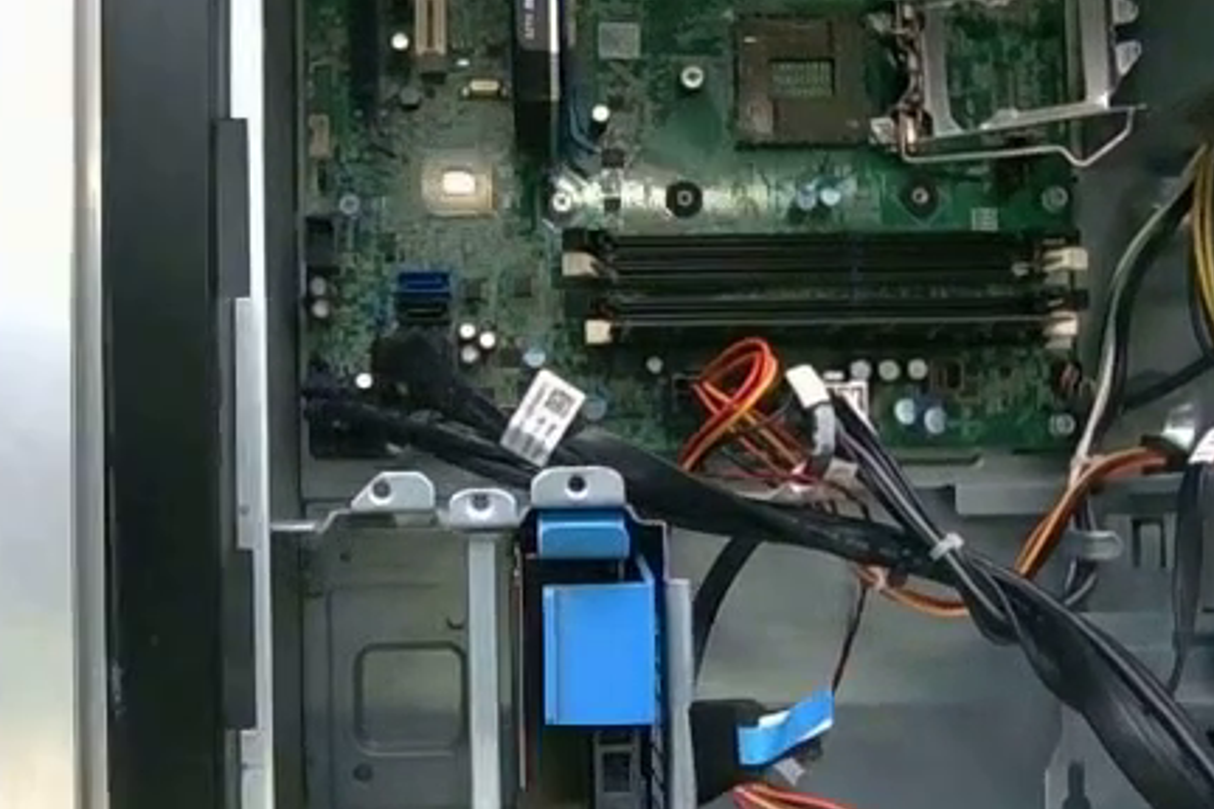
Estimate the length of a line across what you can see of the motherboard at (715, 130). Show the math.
True size ≈ 23.3 cm
Edge pixels: (307, 130), (1066, 130)
Apparent size = 1066 - 307 = 759 px
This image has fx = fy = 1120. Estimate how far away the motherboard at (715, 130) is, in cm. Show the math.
Depth = focal length * true size / apparent size = 1120 * 23.3 / 759 = 34.4 cm
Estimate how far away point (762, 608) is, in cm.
36.6
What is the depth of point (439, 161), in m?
0.349
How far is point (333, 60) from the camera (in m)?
0.350
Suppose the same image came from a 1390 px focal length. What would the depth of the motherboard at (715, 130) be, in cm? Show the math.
Depth = focal length * true size / apparent size = 1390 * 23.3 / 759 = 42.7 cm
